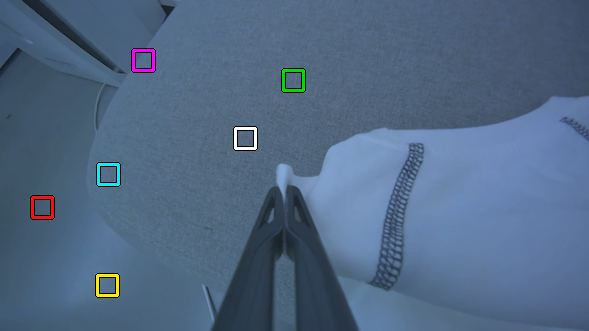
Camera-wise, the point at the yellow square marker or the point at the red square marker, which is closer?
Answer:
The point at the yellow square marker.
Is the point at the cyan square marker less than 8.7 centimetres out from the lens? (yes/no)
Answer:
No.
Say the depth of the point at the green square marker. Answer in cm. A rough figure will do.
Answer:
19 centimetres.
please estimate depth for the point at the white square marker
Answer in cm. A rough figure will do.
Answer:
19 centimetres.
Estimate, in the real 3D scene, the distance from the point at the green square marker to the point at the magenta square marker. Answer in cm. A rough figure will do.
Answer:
17 centimetres.
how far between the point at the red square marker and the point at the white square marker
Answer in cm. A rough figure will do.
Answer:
86 centimetres.
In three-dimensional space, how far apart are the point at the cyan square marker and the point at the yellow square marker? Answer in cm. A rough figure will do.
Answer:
51 centimetres.
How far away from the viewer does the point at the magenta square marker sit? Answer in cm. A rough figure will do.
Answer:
24 centimetres.
